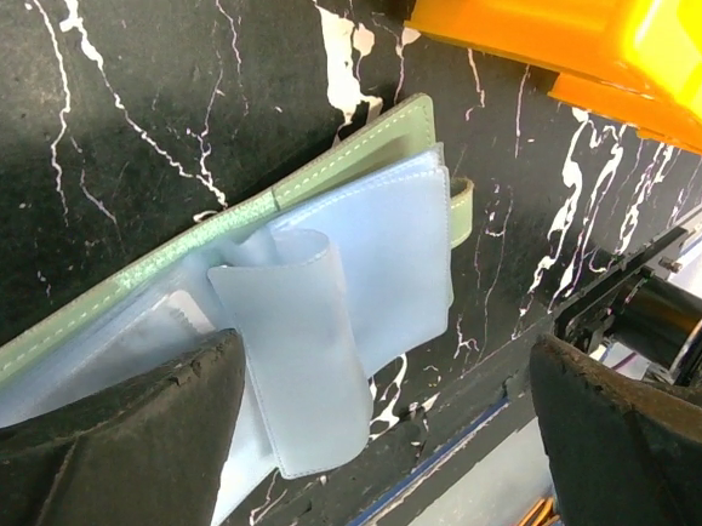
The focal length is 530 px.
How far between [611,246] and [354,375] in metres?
0.259

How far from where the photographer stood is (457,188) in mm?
196

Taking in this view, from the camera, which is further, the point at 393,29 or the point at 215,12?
the point at 393,29

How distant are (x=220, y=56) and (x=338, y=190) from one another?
0.044 meters

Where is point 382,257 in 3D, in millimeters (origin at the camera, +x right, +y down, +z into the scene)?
(10, -2, 166)

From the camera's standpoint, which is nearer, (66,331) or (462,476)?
(66,331)

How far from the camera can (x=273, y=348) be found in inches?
6.06

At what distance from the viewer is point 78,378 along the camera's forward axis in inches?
4.98

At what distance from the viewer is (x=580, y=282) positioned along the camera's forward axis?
1.136 ft

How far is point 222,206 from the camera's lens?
140 mm

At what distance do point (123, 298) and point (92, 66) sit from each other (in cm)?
5.3

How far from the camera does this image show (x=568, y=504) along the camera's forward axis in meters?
0.110

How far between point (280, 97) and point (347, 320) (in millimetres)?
66

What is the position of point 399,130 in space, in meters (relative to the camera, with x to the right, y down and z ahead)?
(0.015, -0.039, 0.155)

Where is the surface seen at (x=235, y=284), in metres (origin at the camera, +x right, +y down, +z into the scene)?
(-0.030, 0.006, 0.139)

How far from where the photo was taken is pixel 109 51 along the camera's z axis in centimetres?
10.7

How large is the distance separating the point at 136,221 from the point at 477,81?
121 millimetres

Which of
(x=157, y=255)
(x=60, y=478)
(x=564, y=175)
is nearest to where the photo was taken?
(x=60, y=478)

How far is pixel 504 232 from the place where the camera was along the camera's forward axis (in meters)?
0.244

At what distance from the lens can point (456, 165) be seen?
0.642ft

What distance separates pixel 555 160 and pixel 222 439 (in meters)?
0.195

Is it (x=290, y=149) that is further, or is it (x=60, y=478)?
(x=290, y=149)

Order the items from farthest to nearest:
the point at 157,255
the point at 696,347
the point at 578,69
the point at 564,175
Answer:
the point at 696,347 > the point at 564,175 > the point at 157,255 > the point at 578,69
